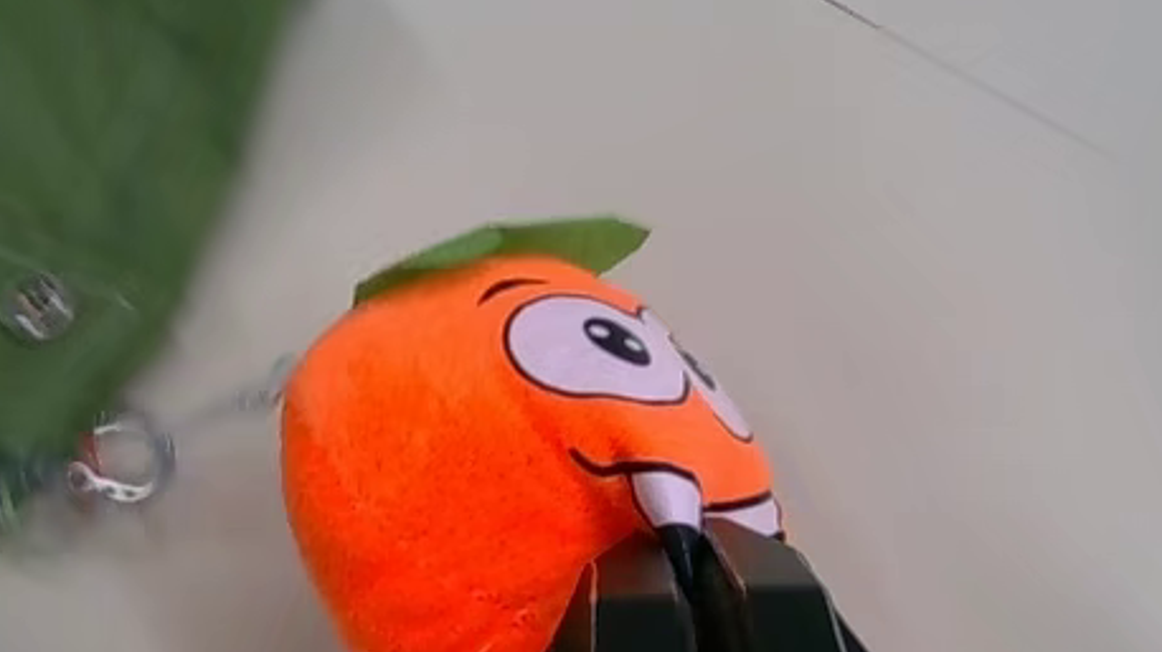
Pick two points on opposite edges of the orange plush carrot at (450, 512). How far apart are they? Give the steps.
Physical span ≈ 5.1 cm
Endpoints: (331, 612), (666, 333)
Span in the image = √((666 − 331)² + (612 − 333)²) = 436 px
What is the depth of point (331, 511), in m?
0.109
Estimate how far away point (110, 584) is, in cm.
16.4
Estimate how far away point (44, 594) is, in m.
0.161
